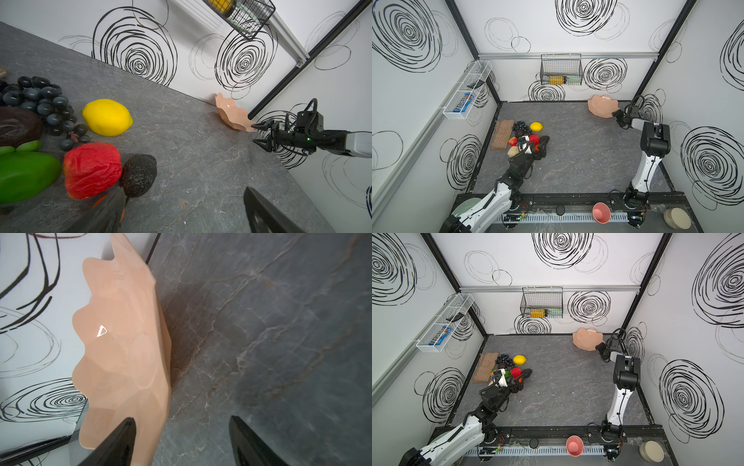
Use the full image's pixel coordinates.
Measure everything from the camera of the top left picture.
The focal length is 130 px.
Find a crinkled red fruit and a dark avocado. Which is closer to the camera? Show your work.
Crinkled red fruit: at (91, 169), depth ≈ 16.5 cm
Dark avocado: at (138, 175), depth ≈ 19.7 cm
Comparison: 16.5 < 19.7
Answer: crinkled red fruit
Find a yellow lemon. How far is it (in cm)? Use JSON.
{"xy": [107, 117], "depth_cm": 24.5}
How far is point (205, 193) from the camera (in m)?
0.30
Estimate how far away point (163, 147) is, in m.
0.33
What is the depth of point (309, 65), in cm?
70.2
